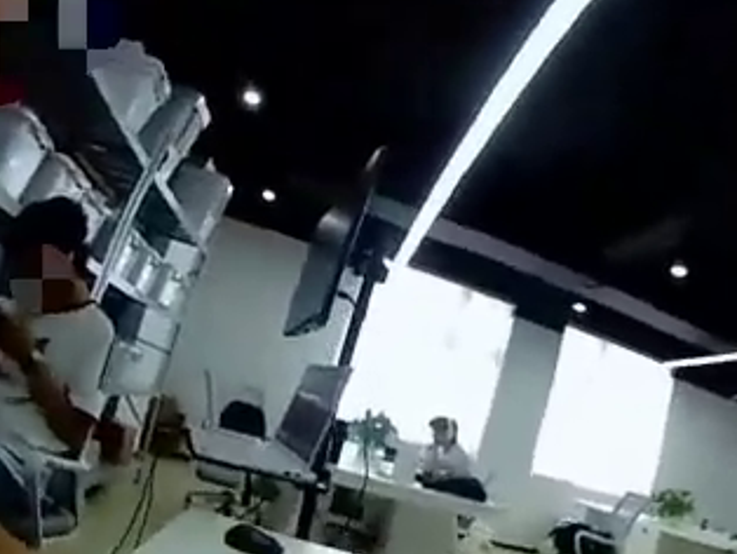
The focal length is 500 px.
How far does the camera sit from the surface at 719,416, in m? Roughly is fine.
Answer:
about 4.28 m
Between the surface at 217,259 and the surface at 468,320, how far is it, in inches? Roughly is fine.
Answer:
about 97 in
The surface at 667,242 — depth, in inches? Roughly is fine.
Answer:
about 128 in
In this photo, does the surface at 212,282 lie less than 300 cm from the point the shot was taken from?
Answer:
no
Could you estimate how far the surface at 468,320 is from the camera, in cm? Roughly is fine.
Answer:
about 464 cm
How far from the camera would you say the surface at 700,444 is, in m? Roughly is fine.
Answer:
about 4.15 m
